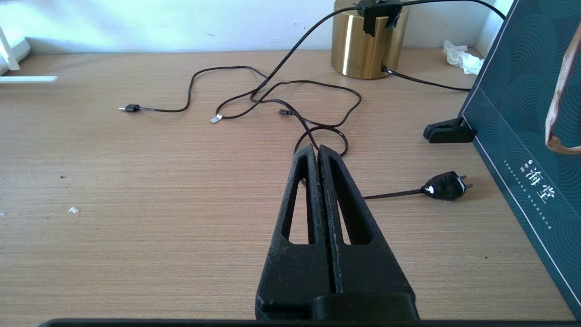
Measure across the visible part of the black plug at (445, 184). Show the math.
Physical span ≈ 3.1 cm
Endpoints: (442, 174), (451, 200)
Span in the image = √((451 - 442)² + (200 - 174)²) = 28 px
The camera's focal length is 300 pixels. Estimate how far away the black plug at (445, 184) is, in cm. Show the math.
Depth = focal length · physical span / span in the image = 300 · 3.1 / 28 = 33.2 cm
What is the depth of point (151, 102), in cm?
47.3
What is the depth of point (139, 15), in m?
0.539
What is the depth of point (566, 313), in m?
0.255
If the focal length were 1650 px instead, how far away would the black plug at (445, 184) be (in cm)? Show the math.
Depth = focal length · physical span / span in the image = 1650 · 3.1 / 28 = 182.7 cm
